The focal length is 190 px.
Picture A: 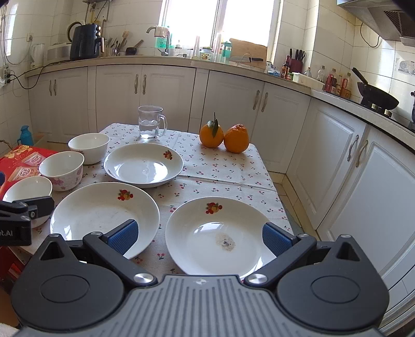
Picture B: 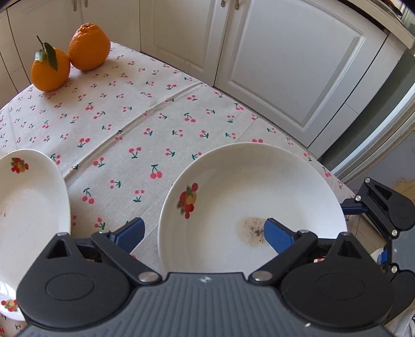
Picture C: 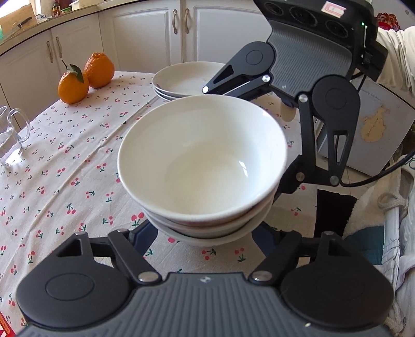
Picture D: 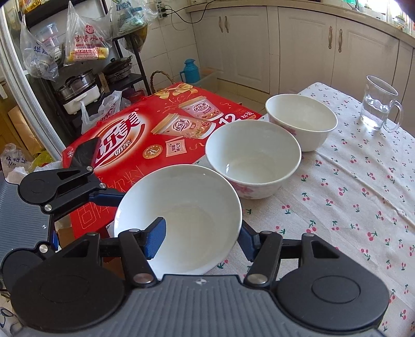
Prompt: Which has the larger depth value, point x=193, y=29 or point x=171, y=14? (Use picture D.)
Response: point x=193, y=29

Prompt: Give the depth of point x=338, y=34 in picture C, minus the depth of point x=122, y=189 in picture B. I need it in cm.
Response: -9.2 centimeters

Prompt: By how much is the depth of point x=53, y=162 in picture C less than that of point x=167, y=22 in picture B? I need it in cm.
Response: 57.0 centimeters

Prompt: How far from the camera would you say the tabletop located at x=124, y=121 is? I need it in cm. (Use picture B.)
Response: about 22.2 centimeters

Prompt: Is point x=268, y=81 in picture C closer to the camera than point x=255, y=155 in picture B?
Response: yep

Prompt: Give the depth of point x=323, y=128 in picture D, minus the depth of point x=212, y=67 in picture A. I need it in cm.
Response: -83.8 centimeters

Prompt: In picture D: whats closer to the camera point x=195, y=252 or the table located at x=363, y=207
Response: point x=195, y=252

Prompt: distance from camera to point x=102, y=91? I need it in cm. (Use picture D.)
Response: about 95.6 centimeters

